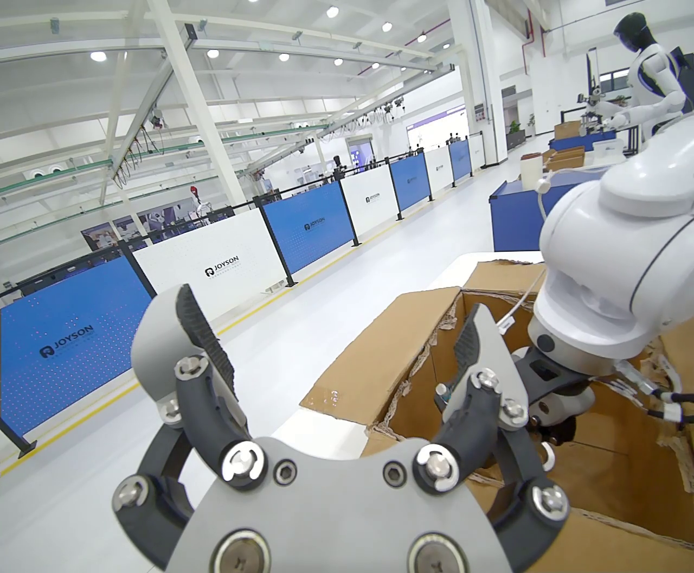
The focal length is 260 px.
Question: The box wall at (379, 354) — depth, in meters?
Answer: Roughly 0.355 m

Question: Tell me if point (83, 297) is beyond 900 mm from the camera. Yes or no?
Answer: Yes

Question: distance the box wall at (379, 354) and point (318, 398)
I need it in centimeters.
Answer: Roughly 10.0 cm

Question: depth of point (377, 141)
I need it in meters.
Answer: Roughly 8.152 m

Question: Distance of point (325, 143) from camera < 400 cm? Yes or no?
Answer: No

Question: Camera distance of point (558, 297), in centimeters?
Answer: Roughly 20.9 cm

